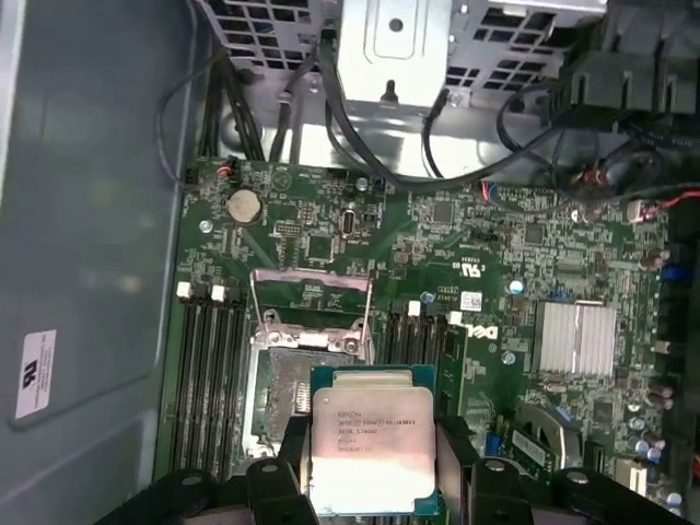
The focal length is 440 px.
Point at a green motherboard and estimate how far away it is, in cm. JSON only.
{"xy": [465, 265], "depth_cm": 26.9}
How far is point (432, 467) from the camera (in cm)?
15.1
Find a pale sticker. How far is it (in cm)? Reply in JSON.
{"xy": [37, 352], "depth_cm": 15.9}
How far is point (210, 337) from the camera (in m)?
0.27
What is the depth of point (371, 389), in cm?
15.6
